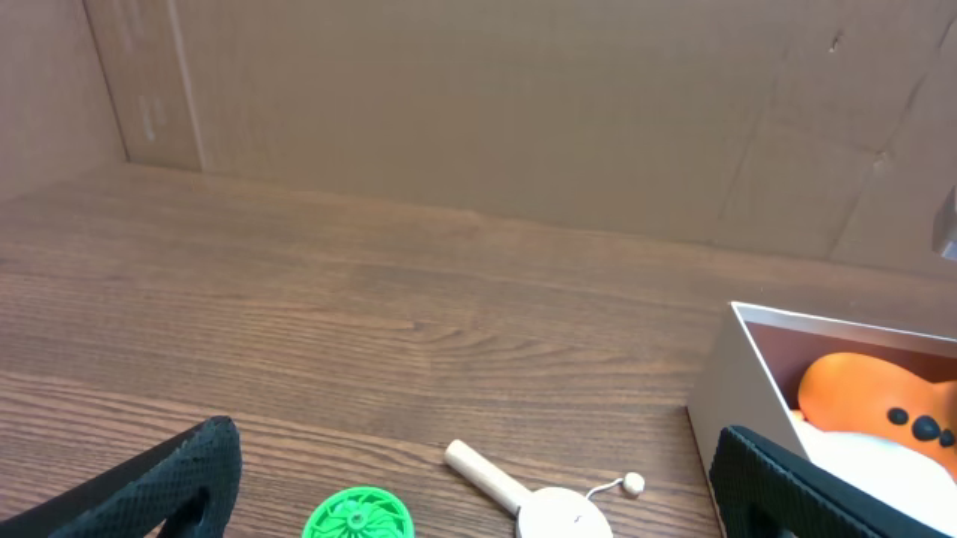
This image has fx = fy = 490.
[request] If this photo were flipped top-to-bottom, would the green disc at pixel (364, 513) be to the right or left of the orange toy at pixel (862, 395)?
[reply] Left.
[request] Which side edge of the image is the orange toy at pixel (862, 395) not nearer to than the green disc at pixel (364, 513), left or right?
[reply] Left.
